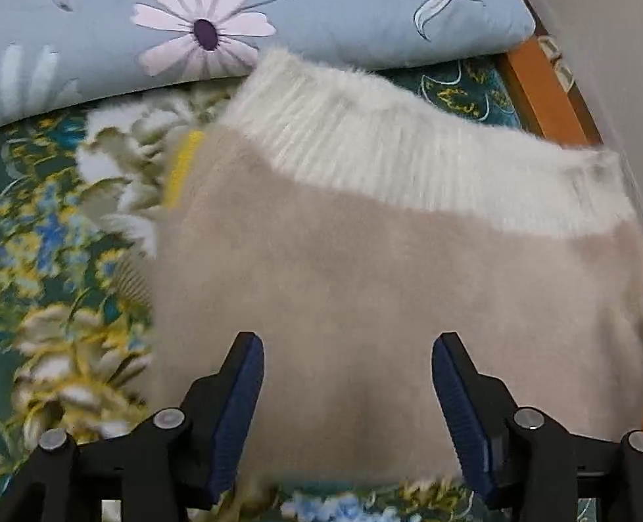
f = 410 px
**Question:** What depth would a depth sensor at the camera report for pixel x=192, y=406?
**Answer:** 3.4 inches

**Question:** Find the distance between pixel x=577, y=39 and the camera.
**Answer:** 48.1 inches

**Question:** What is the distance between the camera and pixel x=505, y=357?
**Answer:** 7.3 inches

